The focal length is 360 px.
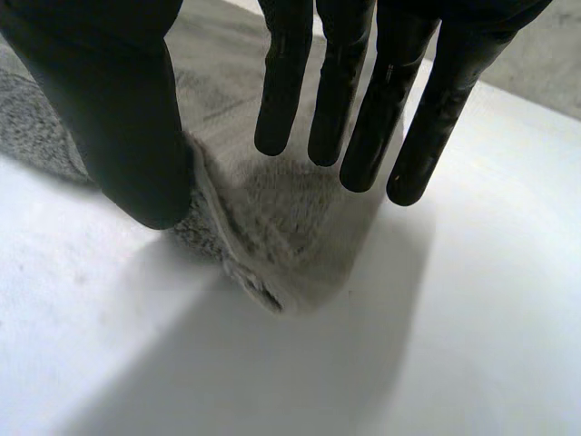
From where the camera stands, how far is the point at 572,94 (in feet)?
1.660

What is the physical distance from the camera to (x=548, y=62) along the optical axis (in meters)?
0.502

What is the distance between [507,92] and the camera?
540 mm

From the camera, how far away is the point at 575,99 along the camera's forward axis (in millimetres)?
507

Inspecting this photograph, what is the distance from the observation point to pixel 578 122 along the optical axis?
48.4 cm

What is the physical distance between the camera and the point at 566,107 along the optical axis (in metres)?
0.516

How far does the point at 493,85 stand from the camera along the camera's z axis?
1.792 feet

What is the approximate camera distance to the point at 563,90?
1.668 feet

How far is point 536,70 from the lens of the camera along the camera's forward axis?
512mm
